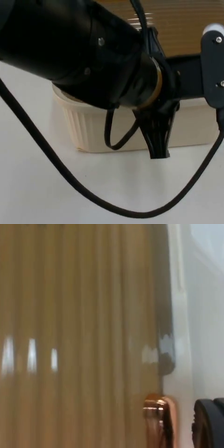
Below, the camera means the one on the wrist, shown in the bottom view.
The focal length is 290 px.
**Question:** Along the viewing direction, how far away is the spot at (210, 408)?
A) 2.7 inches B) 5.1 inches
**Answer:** B

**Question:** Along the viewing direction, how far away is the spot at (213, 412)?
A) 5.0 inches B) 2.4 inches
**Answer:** A

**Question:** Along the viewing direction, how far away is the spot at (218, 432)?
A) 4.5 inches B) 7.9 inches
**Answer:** A

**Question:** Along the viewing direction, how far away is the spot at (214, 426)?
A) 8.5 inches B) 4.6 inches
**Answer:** B

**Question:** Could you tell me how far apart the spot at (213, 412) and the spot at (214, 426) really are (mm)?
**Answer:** 10 millimeters

